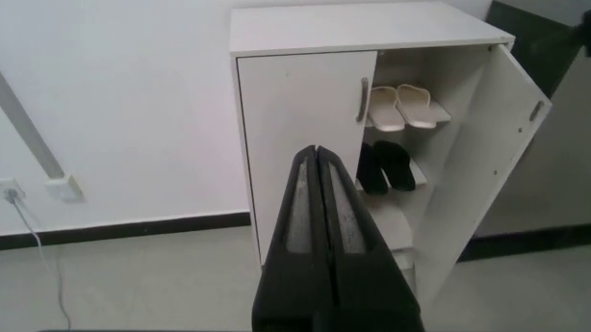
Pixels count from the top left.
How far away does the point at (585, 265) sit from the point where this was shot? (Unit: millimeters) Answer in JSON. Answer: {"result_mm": 1022}
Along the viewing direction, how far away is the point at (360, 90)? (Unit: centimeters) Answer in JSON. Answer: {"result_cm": 53.4}
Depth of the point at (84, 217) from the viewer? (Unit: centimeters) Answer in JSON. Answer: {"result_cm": 97.1}
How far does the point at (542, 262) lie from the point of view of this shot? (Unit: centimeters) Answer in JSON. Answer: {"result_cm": 102.3}
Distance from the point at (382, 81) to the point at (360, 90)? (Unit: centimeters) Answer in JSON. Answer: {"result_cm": 31.6}
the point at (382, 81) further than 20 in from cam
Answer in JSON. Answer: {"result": true}
